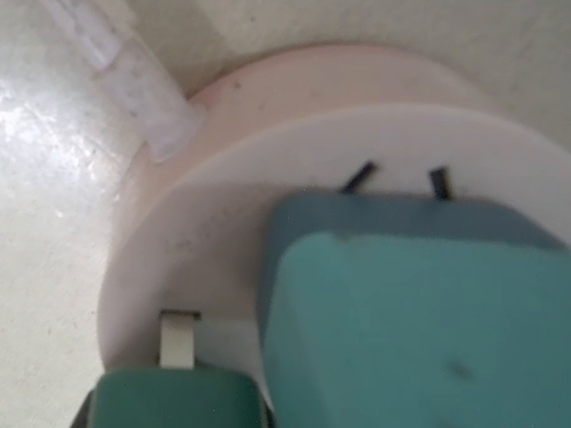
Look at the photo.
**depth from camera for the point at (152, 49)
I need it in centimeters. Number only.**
7.8

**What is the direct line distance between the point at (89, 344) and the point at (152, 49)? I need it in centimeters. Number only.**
8.7

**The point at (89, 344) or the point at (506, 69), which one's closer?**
point at (506, 69)

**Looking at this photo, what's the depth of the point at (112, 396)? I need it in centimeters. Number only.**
6.2

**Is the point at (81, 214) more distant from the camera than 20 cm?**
no

